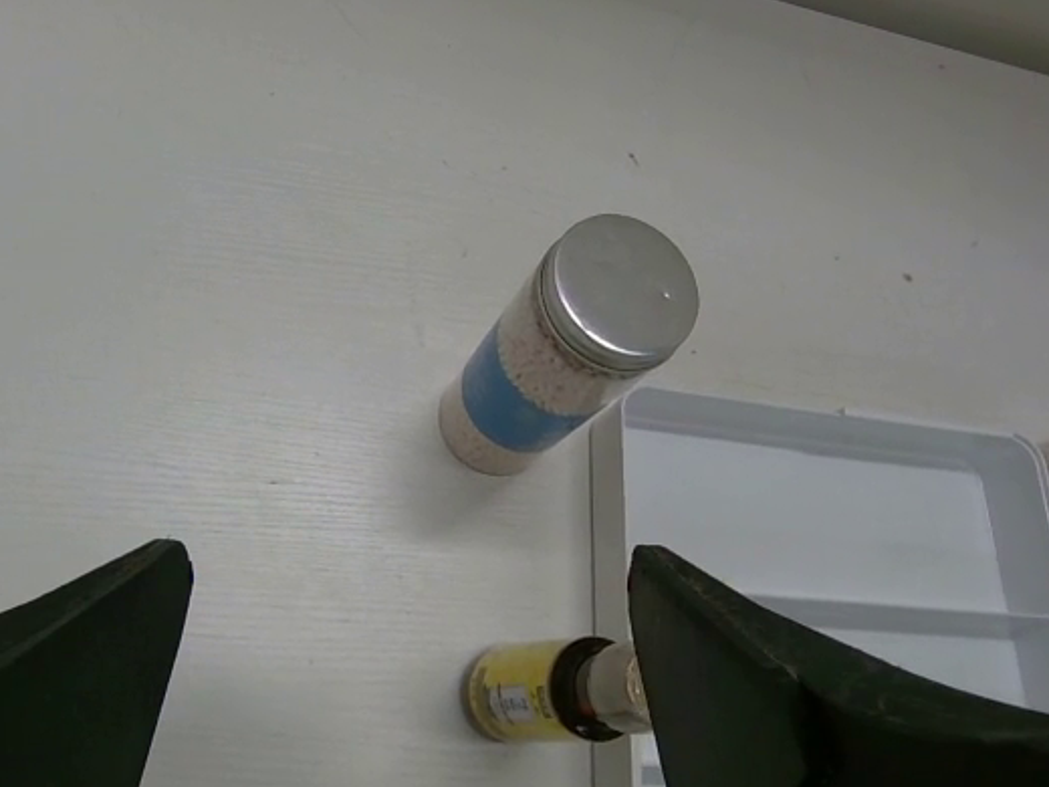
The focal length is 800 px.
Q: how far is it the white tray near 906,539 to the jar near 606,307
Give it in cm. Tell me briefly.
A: Roughly 29.7 centimeters.
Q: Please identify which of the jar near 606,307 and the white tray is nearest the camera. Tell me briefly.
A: The jar is closer.
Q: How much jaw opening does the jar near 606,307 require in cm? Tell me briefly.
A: Around 5.4 centimeters across.
